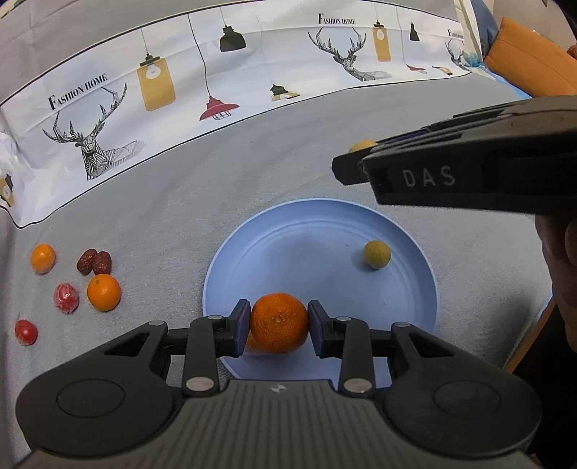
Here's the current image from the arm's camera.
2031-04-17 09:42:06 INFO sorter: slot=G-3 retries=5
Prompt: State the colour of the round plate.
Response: The plate is light blue.

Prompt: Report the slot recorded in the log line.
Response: The slot recorded is G-3.

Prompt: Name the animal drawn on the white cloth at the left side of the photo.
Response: It is a deer with large antlers.

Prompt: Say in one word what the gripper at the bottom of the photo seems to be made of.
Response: Plastic

Prompt: What distance is the orange mandarin located at (278, 321) from the camera at? Tell me briefly.
Response: Approximately 14.0 centimetres.

